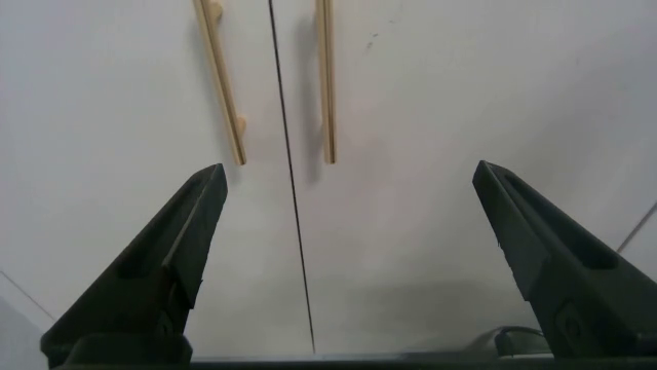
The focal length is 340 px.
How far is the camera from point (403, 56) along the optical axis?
24.8 cm

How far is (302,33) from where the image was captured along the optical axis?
0.232 metres

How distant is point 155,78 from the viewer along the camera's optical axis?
24.9 cm

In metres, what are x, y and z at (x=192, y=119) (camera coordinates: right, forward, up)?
(-0.113, 0.274, 0.056)

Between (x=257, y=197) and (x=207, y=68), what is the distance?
0.450 feet

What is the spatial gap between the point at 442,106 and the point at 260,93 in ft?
0.494

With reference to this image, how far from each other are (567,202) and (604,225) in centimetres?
7.9

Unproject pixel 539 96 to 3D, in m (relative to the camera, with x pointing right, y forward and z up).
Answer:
(0.176, 0.277, 0.077)

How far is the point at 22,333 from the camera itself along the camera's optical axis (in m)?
0.498

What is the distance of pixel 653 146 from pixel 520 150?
13.3 centimetres

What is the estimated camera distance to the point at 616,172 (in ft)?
1.117

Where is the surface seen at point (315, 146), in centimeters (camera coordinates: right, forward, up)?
(-1.2, 29.8, 3.7)

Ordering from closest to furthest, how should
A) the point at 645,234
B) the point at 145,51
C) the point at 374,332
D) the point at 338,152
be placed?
the point at 145,51 → the point at 338,152 → the point at 645,234 → the point at 374,332

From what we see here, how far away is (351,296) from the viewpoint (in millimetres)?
482

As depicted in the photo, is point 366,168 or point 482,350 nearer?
point 366,168

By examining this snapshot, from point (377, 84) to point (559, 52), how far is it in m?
0.141

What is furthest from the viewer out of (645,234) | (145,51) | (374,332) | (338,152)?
(374,332)

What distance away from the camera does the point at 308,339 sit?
0.576 meters

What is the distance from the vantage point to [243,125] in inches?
10.97

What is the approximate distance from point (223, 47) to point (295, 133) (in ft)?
0.285

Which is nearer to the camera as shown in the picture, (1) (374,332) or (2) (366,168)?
(2) (366,168)

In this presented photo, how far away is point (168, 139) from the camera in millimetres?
286

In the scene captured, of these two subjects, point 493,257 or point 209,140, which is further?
point 493,257
